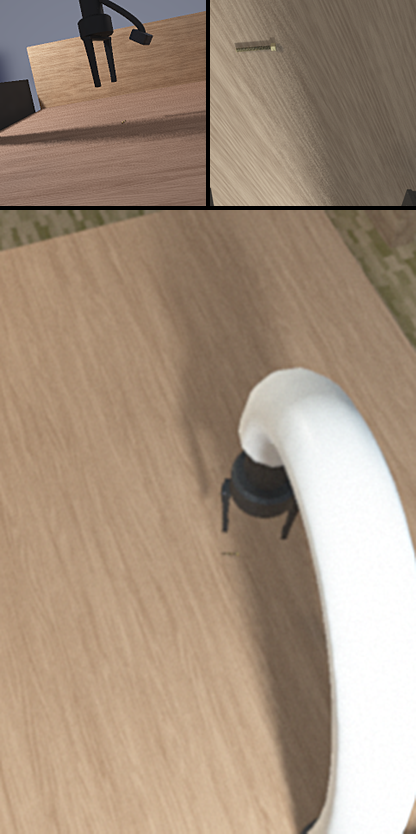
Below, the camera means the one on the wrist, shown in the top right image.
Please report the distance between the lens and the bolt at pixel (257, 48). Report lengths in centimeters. 20.1
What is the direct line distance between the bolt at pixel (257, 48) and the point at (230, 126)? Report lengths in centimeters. 7.1
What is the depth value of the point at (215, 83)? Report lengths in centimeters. 21.7
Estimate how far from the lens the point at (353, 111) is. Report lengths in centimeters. 23.7
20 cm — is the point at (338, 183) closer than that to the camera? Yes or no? No
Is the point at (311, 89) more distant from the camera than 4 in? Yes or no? Yes
